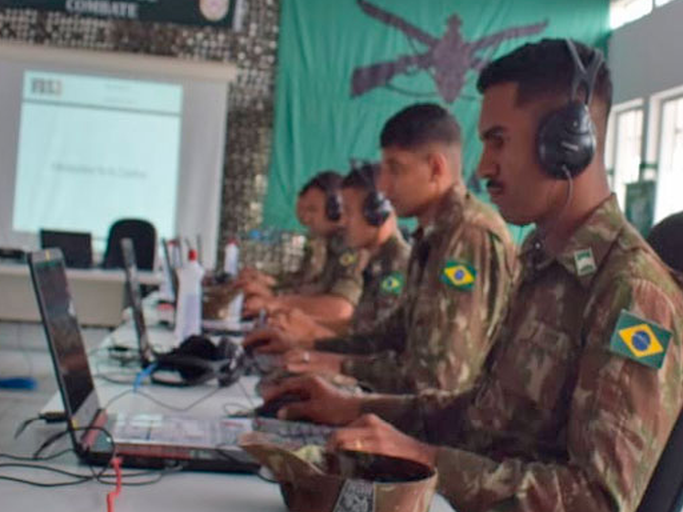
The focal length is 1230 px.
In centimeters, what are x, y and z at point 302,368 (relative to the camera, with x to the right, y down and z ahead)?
(-9, 29, 314)

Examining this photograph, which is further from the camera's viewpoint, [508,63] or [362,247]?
[362,247]

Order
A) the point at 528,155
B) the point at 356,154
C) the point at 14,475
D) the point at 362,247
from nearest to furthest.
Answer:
the point at 14,475
the point at 528,155
the point at 362,247
the point at 356,154

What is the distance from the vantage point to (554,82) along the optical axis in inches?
86.4

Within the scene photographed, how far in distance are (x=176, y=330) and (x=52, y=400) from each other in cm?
163

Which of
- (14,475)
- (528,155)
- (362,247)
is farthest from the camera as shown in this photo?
(362,247)

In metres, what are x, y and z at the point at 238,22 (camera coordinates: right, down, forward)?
(-0.81, -1.88, 10.20)

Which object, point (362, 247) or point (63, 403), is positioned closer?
point (63, 403)

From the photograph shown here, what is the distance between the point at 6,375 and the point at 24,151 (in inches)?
133

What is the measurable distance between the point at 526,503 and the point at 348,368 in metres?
1.67

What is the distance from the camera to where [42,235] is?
8578 millimetres

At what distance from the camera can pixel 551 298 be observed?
1985 millimetres

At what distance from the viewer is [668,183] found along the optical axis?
30.0 feet

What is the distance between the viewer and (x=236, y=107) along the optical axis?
10.2 meters

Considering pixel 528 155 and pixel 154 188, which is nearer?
pixel 528 155

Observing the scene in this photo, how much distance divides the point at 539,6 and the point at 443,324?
7834 mm

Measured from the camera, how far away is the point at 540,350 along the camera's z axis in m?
1.96

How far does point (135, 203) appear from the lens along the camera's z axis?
33.3ft

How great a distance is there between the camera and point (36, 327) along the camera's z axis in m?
8.56

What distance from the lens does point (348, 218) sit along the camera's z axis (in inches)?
196

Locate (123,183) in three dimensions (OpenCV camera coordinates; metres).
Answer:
(-1.70, -0.57, 10.14)

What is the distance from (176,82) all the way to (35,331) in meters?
2.45

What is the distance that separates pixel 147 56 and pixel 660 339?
890 centimetres
